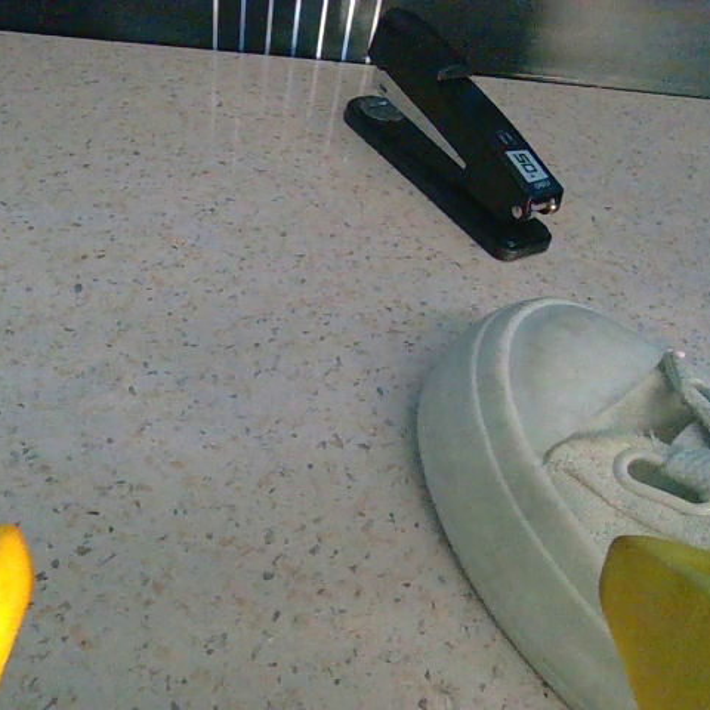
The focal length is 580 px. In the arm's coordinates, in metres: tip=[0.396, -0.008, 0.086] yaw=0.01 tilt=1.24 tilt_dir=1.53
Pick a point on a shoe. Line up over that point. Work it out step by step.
Shoe: at (570, 435)
Where the gripper would land: (271, 686)
Gap right in the image ≈ 0.074 m
Gap up in the image ≈ 0.053 m
Image right, in the arm's axes = (cos(yaw), sin(yaw)) = (cos(0.01), sin(0.01)) = (1.000, 0.010)
Image up, in the arm's axes = (-sin(yaw), cos(yaw)) = (-0.010, 1.000)
Move = gap right * image right + gap up * image up = 0.074 * (1.000, 0.010) + 0.053 * (-0.010, 1.000) = (0.073, 0.054) m
New position = tip + move = (0.396, -0.008) + (0.073, 0.054) = (0.469, 0.046) m
Distance to move = sqrt(0.073^2 + 0.054^2) = 0.091 m
Lined up before the move (within 0.02 m)? 0.091 >= 0.02, so no
